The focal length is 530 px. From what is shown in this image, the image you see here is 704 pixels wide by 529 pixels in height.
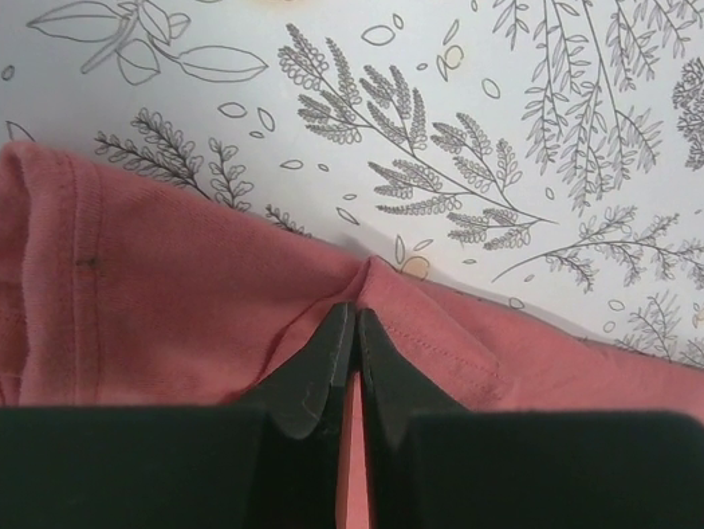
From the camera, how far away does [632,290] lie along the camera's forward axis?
8.74 inches

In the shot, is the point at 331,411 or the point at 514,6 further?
the point at 514,6

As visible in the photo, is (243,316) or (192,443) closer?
(192,443)

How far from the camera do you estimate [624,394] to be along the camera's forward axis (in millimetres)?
238

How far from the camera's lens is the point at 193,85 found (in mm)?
124

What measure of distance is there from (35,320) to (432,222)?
0.112 m

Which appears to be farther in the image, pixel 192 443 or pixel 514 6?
pixel 514 6

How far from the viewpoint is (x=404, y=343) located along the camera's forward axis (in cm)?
15.8

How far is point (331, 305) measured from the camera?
6.01 inches

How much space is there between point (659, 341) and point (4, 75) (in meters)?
0.272

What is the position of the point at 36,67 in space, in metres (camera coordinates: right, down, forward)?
(-0.068, -0.042, 0.112)

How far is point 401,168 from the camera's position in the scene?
0.155 m

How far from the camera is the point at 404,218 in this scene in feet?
0.536

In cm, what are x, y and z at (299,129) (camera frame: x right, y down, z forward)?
(-1.4, -3.6, 13.8)

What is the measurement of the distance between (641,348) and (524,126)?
14.3 centimetres

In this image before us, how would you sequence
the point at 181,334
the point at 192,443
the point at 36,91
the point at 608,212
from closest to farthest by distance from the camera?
the point at 192,443 → the point at 36,91 → the point at 181,334 → the point at 608,212

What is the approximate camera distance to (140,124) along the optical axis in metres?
0.124

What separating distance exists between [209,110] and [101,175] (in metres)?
0.030

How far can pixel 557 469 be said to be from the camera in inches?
1.22

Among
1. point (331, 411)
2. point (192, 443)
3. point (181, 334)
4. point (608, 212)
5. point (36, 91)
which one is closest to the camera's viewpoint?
point (192, 443)

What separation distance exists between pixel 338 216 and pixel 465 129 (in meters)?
0.046

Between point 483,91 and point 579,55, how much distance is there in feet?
0.112

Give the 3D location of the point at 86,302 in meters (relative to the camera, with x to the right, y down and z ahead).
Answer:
(-0.061, 0.009, 0.120)
